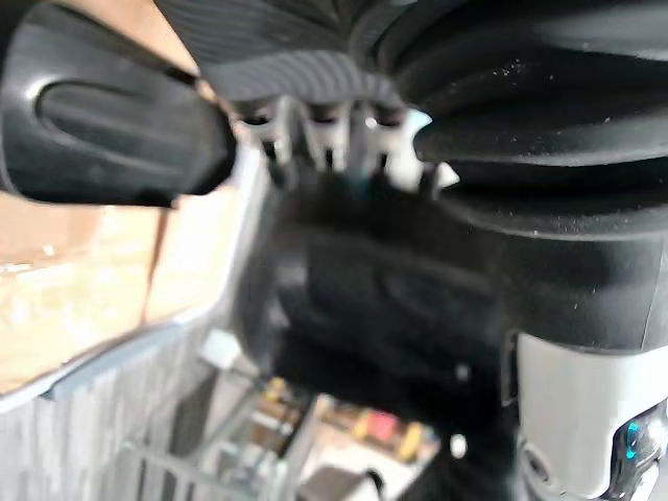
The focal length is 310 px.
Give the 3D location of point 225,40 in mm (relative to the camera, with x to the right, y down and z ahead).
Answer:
(-33, -61, 87)

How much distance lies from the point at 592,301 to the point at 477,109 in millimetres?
69

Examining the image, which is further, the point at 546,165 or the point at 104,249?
the point at 104,249

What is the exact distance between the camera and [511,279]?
90 millimetres

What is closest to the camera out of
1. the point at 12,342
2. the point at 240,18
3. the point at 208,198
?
the point at 240,18

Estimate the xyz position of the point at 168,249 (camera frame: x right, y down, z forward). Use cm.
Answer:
(-23.8, -1.5, 42.8)

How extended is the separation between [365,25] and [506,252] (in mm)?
64

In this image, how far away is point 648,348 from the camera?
0.312ft

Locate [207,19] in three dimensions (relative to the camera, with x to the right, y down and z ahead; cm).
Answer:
(-3.6, -6.3, 8.2)

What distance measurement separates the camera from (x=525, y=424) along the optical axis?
5.24 inches

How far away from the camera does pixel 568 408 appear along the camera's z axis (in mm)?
115

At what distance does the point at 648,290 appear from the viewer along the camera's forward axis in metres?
0.087

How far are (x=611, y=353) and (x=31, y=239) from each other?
0.382 metres

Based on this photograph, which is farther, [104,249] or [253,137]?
[104,249]

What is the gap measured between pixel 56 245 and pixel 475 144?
1.172 ft

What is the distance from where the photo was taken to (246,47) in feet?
0.289

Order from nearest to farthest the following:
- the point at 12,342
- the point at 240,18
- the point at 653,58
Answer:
the point at 653,58, the point at 240,18, the point at 12,342

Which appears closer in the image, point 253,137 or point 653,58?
point 653,58

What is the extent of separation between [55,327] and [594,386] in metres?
0.419

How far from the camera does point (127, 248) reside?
1.186 feet

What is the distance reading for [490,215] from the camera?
74 millimetres

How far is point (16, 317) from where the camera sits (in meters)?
0.269

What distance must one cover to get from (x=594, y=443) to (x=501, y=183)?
10.8 centimetres
